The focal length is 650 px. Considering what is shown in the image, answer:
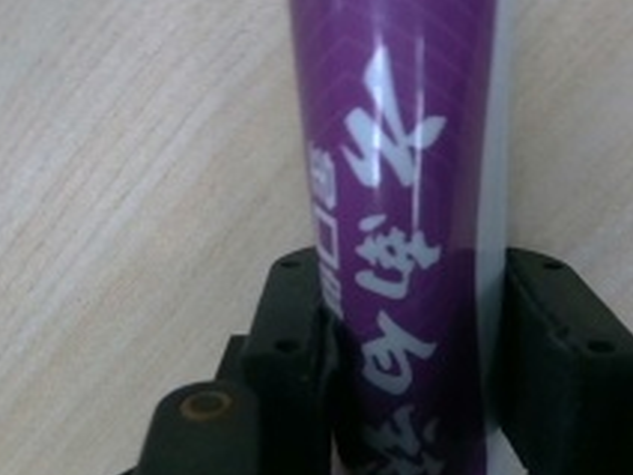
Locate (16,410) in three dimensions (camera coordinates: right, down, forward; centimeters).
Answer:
(-5.2, 3.0, 11.6)

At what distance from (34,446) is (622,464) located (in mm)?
97

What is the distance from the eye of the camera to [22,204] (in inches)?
4.24

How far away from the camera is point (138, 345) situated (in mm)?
112

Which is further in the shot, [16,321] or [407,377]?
[16,321]

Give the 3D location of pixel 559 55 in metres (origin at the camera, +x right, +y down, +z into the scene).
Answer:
(0.037, -0.028, 0.098)

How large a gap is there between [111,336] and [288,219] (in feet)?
0.119

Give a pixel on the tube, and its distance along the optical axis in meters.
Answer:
[410, 165], 0.065 meters

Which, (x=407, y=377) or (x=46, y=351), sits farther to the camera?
(x=46, y=351)

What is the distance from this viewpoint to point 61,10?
0.101 meters

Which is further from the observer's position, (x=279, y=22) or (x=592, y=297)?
(x=279, y=22)

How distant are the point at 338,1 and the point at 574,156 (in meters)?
0.055

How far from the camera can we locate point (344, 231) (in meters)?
0.069

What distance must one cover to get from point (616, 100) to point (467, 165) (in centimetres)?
4.6

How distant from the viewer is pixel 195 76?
102 mm

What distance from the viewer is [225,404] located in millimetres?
67

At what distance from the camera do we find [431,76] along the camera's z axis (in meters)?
0.064

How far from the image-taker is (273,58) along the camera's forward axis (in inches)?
3.95
